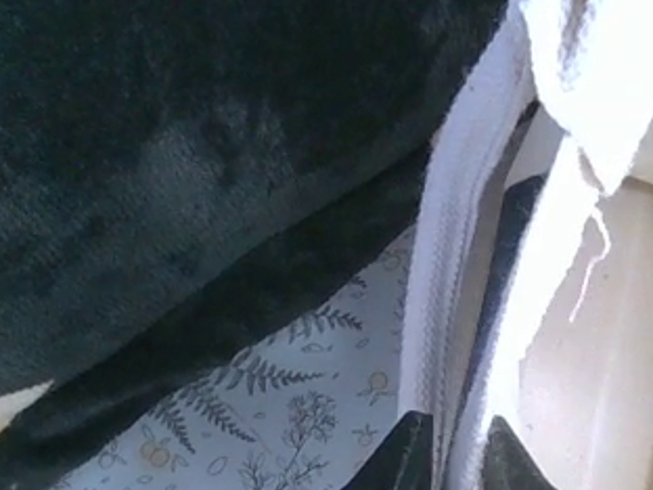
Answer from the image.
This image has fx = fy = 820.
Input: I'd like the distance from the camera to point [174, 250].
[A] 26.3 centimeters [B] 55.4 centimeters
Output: A
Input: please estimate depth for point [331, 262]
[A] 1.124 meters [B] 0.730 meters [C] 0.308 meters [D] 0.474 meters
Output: C
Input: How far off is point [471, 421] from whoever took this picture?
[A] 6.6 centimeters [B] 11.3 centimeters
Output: B
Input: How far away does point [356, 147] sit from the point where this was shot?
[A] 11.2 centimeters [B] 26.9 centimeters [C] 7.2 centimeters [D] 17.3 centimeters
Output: B
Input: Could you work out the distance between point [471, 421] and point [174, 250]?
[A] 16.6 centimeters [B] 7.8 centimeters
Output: A
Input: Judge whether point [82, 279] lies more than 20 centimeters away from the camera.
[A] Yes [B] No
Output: A
